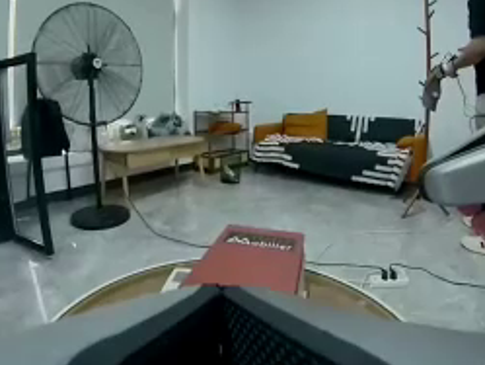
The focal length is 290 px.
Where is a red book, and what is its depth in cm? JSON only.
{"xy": [254, 260], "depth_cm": 48.7}
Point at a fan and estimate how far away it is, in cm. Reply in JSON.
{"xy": [88, 61], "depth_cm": 170.4}
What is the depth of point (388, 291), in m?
1.081
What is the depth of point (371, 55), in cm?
284.4
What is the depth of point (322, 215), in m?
2.001
